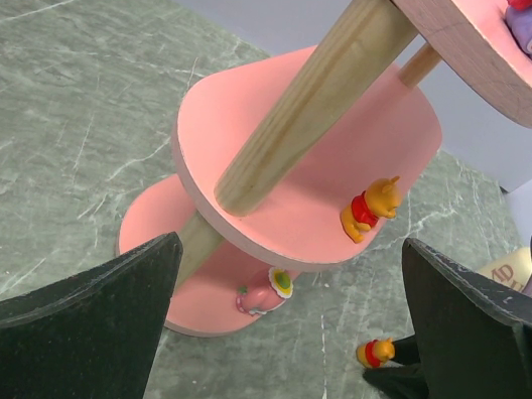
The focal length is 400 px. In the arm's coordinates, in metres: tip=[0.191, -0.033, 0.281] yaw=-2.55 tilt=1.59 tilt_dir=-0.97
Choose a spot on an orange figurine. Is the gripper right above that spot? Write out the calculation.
Orange figurine: pixel (379, 202)
Spot straight below the gripper: (112, 397)
Error right in the picture ≈ 0.095 m
Error up in the picture ≈ 0.094 m
Picture right, in the arm's axes = (cos(yaw), sin(yaw)) = (cos(-2.55), sin(-2.55)) = (-0.830, -0.558)
Picture up, in the arm's axes = (-sin(yaw), cos(yaw)) = (0.558, -0.830)
Move = error right * picture right + error up * picture up = 0.095 * (-0.830, -0.558) + 0.094 * (0.558, -0.830) = (-0.026, -0.131) m
New position = tip + move = (0.191, -0.033) + (-0.026, -0.131) = (0.165, -0.164) m
Distance to move = sqrt((-0.026)^2 + (-0.131)^2) = 0.134 m
Lined up (within 0.02 m)? 0.134 >= 0.02, so no
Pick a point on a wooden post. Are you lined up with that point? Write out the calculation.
Wooden post: pixel (372, 32)
Spot straight below the gripper: (112, 397)
Error right in the picture ≈ 0.000 m
Error up in the picture ≈ 0.068 m
Picture right, in the arm's axes = (cos(yaw), sin(yaw)) = (cos(-2.55), sin(-2.55)) = (-0.830, -0.558)
Picture up, in the arm's axes = (-sin(yaw), cos(yaw)) = (0.558, -0.830)
Move = error right * picture right + error up * picture up = 0.000 * (-0.830, -0.558) + 0.068 * (0.558, -0.830) = (0.038, -0.056) m
New position = tip + move = (0.191, -0.033) + (0.038, -0.056) = (0.229, -0.089) m
Distance to move = sqrt(0.038^2 + (-0.056)^2) = 0.068 m
Lined up (within 0.02 m)? 0.068 >= 0.02, so no
